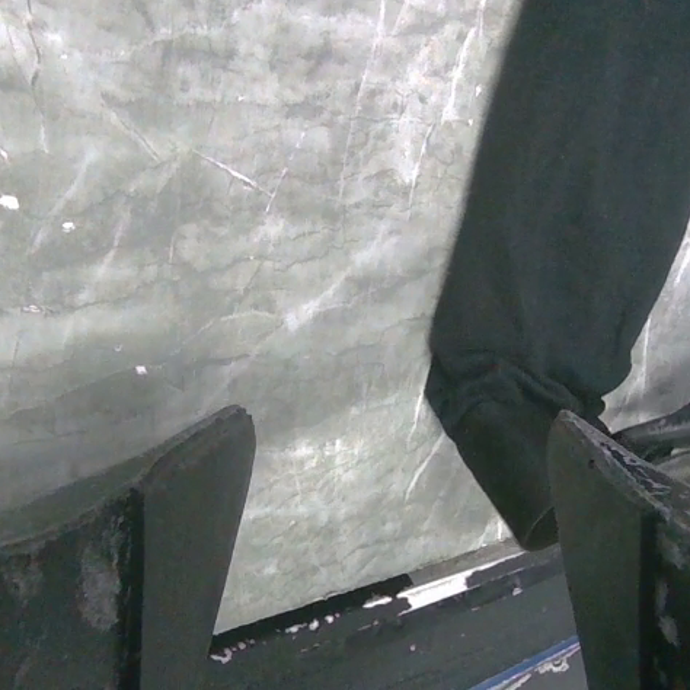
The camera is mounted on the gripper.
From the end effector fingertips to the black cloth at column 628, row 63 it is 14.6 centimetres.
